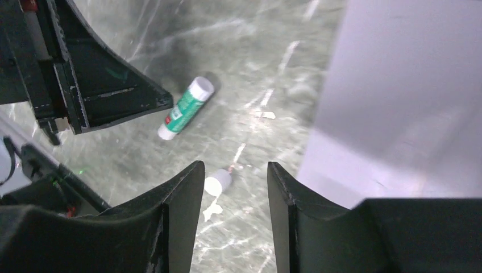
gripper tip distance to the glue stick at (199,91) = 9.4 centimeters
